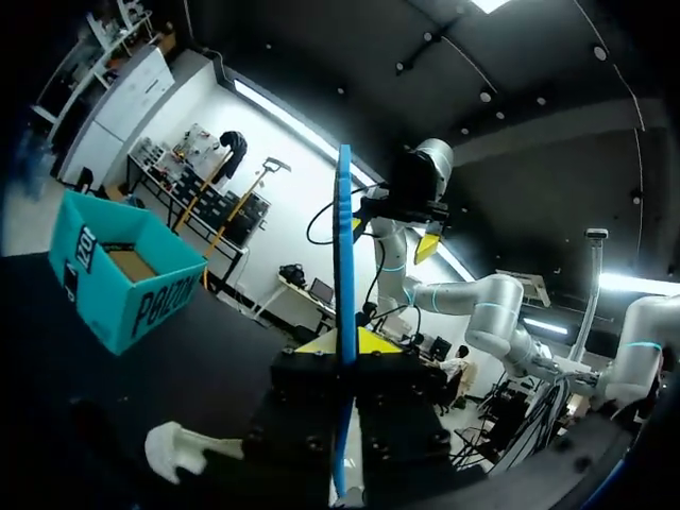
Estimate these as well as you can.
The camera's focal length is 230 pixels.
Question: Which lies at a shorter distance from the camera: the surface at x=517, y=155 or the surface at x=219, y=129?
Answer: It's the surface at x=517, y=155.

Question: Depth reading at the surface at x=414, y=336?
Answer: Around 2.59 m.

Question: camera to the surface at x=490, y=153 distance pls
Answer: It's about 2.04 m away.

Question: Need the closer of the surface at x=154, y=275 and the surface at x=187, y=106 to the camera.
Answer: That would be the surface at x=154, y=275.

Question: Tell me the distance between the camera and the surface at x=495, y=135.
Answer: The surface at x=495, y=135 sits about 1.79 m away.

Question: Estimate, in the real 3D scene, the distance from the surface at x=495, y=135 to the surface at x=490, y=153.
Answer: It's about 0.28 m.

